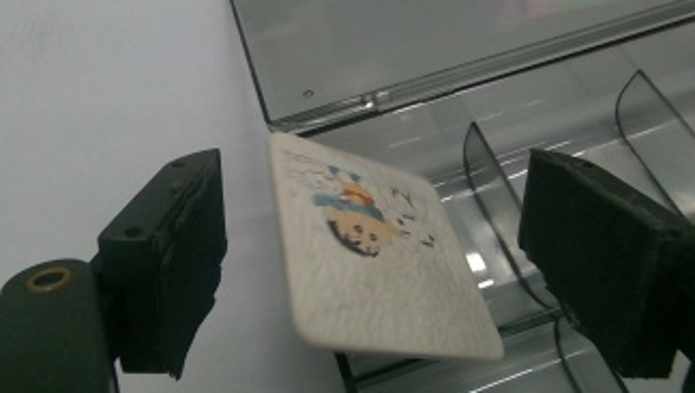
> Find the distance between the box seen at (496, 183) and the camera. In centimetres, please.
14.5 centimetres from the camera.
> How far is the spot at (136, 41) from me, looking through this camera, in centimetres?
Somewhere near 20.5 centimetres.
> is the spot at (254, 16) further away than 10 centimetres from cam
yes
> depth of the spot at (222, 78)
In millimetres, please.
Roughly 193 millimetres from the viewpoint.
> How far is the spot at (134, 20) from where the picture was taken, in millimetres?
The camera is 211 millimetres from the spot at (134, 20).
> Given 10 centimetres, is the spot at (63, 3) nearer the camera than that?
no
